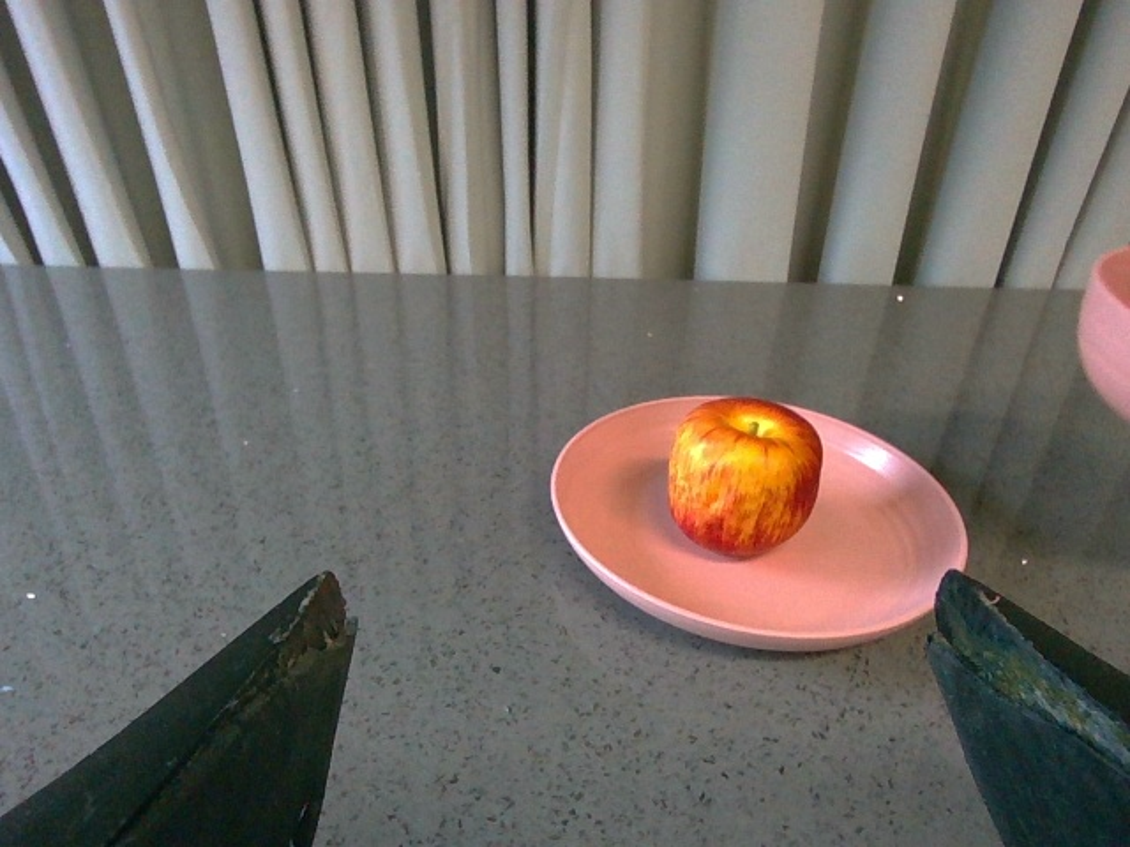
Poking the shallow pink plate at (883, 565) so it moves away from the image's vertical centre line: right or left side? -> Left.
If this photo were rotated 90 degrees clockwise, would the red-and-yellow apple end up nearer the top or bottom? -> Bottom.
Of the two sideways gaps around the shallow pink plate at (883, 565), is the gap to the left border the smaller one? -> No.
